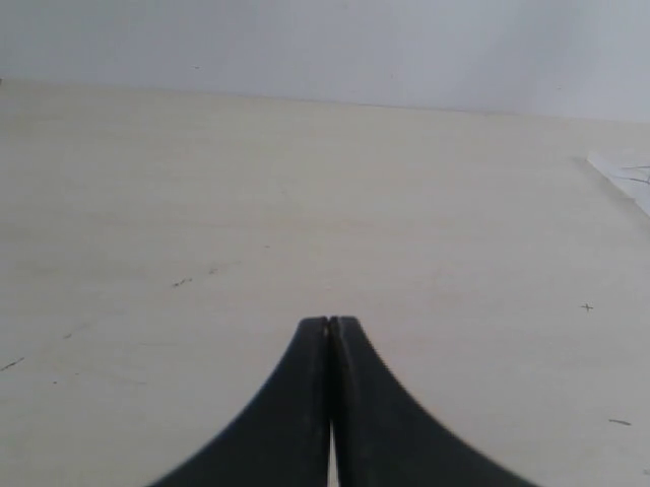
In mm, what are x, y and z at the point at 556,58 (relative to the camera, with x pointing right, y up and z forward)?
(319, 223, 692)

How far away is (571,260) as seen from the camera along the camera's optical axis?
450 millimetres

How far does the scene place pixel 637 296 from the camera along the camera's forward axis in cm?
41.5

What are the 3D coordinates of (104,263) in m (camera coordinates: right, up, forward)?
(-0.163, -0.032, 0.375)

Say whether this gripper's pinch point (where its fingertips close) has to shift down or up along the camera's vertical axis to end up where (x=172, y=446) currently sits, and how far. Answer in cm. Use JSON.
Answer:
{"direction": "down", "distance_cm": 8.8}

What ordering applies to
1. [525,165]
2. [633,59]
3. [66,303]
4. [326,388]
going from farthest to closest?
1. [633,59]
2. [525,165]
3. [66,303]
4. [326,388]

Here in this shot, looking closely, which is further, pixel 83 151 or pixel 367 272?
pixel 83 151

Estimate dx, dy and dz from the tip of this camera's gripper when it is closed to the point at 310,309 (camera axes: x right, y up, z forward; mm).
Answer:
(-11, -33, 241)

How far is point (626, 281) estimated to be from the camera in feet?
1.413

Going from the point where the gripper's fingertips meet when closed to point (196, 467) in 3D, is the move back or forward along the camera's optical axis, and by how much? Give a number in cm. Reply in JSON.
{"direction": "back", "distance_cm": 5.7}

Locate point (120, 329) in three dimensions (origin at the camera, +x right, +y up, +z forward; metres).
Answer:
(-0.132, -0.071, 0.328)

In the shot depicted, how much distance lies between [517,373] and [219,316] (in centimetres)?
20.4

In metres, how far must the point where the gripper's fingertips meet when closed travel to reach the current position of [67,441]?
0.215

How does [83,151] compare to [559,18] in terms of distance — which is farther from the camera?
[559,18]

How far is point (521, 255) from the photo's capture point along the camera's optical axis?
448 mm

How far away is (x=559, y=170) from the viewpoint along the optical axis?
59.5cm

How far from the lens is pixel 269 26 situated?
2.002 ft

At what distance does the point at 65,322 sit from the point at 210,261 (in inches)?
4.22

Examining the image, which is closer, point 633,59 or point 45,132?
point 45,132

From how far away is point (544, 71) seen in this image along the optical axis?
70.1 centimetres

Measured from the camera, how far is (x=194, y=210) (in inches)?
17.41

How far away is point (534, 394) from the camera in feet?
1.059

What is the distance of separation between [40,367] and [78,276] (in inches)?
3.14

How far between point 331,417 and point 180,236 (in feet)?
1.096

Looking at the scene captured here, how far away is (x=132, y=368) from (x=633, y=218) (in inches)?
19.47

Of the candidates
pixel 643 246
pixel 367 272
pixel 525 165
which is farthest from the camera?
pixel 525 165

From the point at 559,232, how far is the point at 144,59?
0.509 metres
